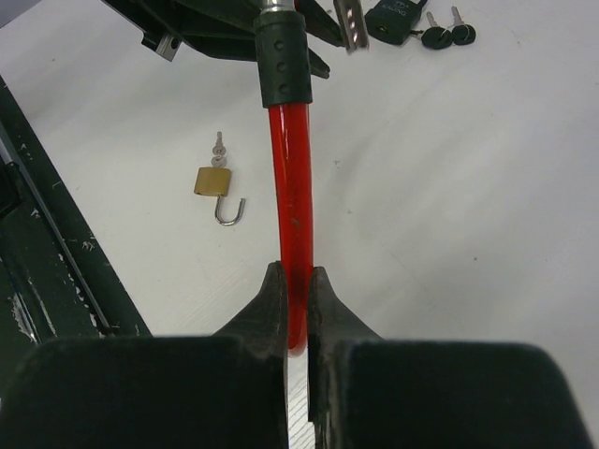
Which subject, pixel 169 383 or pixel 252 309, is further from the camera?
pixel 252 309

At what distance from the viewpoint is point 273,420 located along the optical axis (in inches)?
2.44

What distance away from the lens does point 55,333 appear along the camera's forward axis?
0.391 metres

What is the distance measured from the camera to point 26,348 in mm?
385

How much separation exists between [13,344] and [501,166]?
21.48 inches

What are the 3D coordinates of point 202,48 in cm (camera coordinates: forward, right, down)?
(20.5, -5.7, -10.2)

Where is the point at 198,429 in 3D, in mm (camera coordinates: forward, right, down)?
(30, -8, 16)

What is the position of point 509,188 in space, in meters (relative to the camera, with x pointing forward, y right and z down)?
(0.362, 0.206, -0.040)

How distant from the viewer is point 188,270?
38.9cm

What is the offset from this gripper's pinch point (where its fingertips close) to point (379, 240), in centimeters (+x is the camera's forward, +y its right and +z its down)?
(21.6, 7.7, -0.6)

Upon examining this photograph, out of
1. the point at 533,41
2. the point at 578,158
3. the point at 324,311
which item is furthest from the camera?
the point at 533,41

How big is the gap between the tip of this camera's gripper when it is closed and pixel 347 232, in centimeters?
23.0

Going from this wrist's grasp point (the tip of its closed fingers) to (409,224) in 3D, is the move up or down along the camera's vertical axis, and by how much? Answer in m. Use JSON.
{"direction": "up", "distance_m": 0.023}

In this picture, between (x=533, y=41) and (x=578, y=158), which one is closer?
(x=578, y=158)

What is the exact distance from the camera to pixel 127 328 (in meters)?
0.381

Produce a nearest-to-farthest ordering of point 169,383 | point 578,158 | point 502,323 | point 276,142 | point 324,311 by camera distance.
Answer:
point 169,383
point 324,311
point 276,142
point 502,323
point 578,158

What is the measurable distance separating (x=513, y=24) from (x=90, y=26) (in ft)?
1.924

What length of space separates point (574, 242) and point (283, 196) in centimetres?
33.4

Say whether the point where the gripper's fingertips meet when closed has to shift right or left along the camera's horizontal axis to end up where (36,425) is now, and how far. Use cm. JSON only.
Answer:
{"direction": "left", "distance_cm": 2.1}

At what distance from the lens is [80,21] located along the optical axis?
0.556 meters

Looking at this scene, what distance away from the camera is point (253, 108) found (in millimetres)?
445

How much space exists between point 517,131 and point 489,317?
7.80 inches

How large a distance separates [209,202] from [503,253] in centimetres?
30.6

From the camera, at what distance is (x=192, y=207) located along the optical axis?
41.3 cm

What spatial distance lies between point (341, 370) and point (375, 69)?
1.493ft

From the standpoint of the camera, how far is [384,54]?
0.441 metres

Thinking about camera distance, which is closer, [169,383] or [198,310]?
[169,383]
